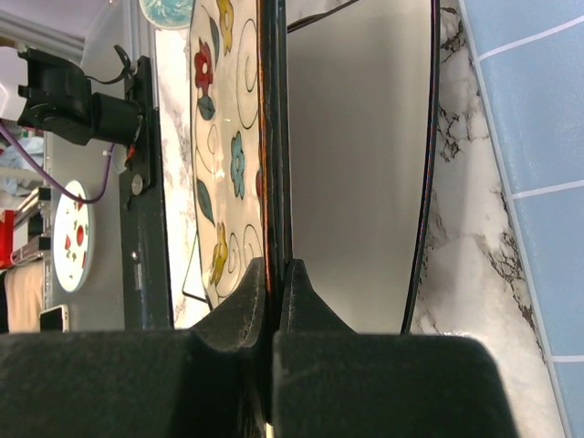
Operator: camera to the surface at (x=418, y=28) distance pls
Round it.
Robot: 23cm.
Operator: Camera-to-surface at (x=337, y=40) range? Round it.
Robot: 26cm.
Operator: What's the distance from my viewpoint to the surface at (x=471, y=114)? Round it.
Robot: 21cm.
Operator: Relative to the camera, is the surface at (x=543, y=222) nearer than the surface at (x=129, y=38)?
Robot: Yes.
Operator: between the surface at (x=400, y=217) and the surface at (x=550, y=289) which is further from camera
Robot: The surface at (x=400, y=217).
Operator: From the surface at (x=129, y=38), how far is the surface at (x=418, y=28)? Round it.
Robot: 51cm.
